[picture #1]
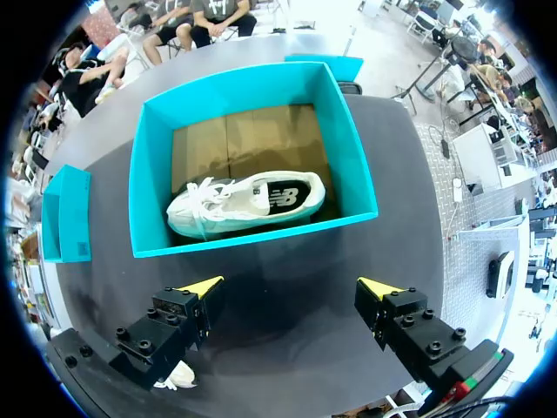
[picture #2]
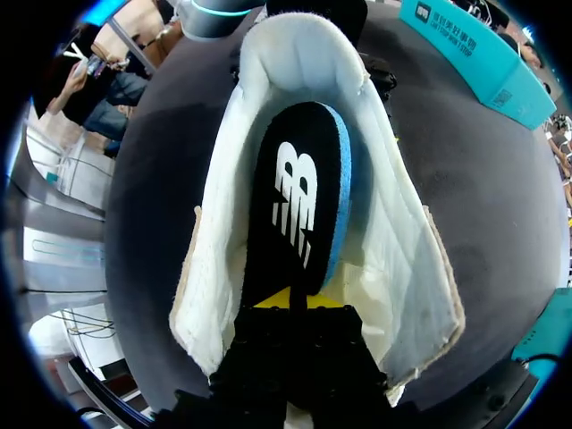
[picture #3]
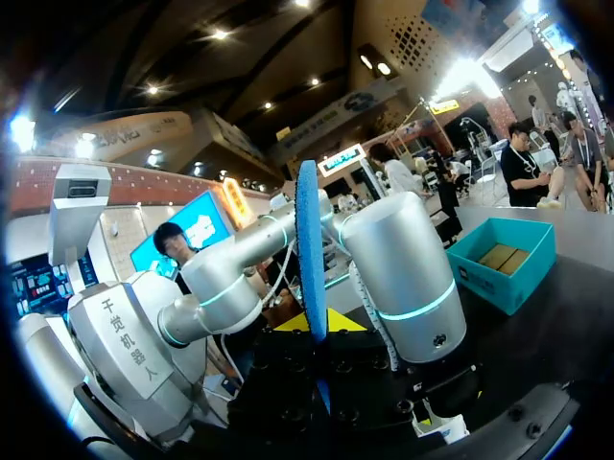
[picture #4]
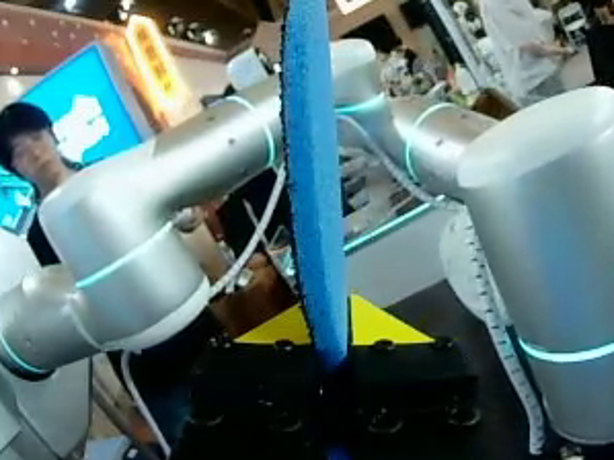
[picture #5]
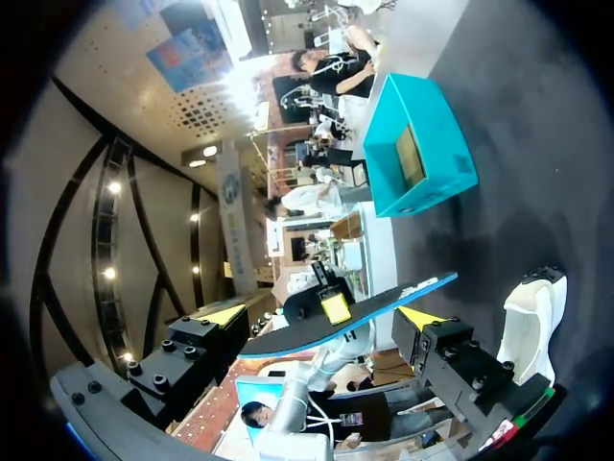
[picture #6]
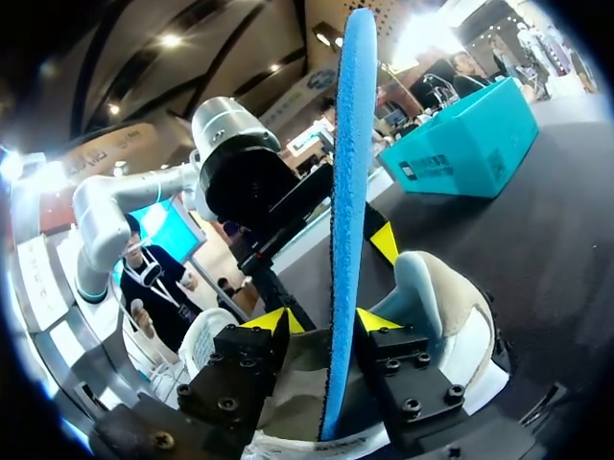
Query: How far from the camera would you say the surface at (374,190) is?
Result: about 120.0 cm
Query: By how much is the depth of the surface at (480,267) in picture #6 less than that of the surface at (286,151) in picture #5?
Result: 607.5 cm
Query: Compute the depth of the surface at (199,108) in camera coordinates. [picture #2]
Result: about 18.8 cm
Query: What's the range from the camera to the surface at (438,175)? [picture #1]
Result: about 125.0 cm
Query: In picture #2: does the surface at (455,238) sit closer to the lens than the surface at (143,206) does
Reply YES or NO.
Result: YES
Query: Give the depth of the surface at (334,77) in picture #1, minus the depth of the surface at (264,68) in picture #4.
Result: -123.8 cm
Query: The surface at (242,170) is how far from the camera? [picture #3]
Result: about 532.6 cm
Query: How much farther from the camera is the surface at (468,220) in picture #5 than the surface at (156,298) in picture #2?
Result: 22.2 cm
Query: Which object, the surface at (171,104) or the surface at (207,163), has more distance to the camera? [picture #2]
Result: the surface at (171,104)
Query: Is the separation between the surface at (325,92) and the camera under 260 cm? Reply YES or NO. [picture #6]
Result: NO
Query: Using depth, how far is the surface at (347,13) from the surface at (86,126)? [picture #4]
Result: about 566.2 cm
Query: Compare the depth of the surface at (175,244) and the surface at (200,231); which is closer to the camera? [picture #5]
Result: the surface at (175,244)
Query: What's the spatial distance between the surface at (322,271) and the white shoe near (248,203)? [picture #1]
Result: about 20.5 cm
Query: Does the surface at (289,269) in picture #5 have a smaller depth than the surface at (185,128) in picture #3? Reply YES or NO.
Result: NO
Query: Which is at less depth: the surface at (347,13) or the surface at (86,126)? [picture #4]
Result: the surface at (86,126)
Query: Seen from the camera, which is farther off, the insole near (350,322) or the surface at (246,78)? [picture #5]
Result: the surface at (246,78)
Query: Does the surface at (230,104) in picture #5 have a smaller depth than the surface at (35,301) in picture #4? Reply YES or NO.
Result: NO
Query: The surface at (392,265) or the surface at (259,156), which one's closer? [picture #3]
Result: the surface at (392,265)
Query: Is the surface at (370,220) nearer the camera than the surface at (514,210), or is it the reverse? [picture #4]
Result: the surface at (514,210)
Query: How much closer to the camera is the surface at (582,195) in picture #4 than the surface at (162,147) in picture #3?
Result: 254.6 cm
